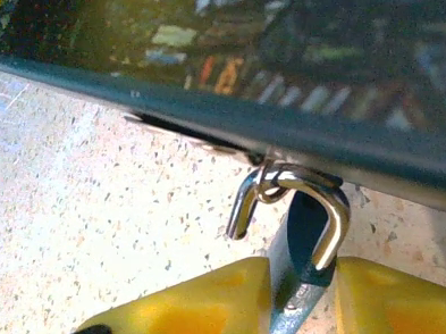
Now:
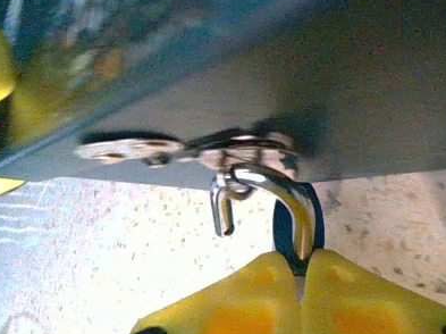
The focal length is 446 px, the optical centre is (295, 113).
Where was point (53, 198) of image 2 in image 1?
[21, 114]
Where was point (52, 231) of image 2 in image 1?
[14, 148]
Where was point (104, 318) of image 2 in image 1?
[61, 253]
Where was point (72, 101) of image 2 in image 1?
moved
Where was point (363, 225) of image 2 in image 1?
[390, 229]
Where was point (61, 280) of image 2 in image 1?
[16, 201]
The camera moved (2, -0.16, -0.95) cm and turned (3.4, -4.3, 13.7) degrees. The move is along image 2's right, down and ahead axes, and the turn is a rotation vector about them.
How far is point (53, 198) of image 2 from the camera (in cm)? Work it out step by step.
Same point in image 1: (21, 114)
Lens distortion: small
With the camera's turn undone = (21, 114) rotated by (-3.4, 4.3, -13.7) degrees = (74, 198)
Disparity in x = 74 − 53 = 21 px
Pixels from centre = 74 − 295 = -221 px
Depth = (focal length × move right − pixels from centre × move ahead) ÷ disparity = (446 × 2 − (-221) × (-0.95)) ÷ 21 = (892 − 209.95) ÷ 21 = 682.05 ÷ 21 = 32.5 cm
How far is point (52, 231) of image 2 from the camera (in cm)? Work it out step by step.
Same point in image 1: (14, 148)
Lens distortion: small
With the camera's turn undone = (14, 148) rotated by (-3.4, 4.3, -13.7) degrees = (74, 232)
Disparity in x = 74 − 52 = 22 px
Pixels from centre = 74 − 295 = -221 px
Depth = (focal length × move right − pixels from centre × move ahead) ÷ disparity = (446 × 2 − (-221) × (-0.95)) ÷ 22 = (892 − 209.95) ÷ 22 = 682.05 ÷ 22 = 31.0 cm
